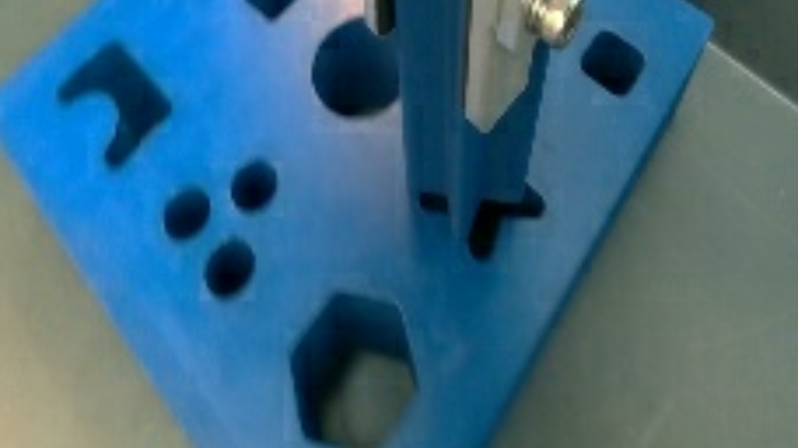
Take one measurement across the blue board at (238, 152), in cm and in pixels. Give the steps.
True size ≈ 23.0 cm
Endpoints: (53, 45), (547, 331)
Apparent size = sqrt((547 - 53)^2 + (331 - 45)^2) = 571 px
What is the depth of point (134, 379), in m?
0.229
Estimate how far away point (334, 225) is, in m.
0.200
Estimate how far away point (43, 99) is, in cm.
23.2
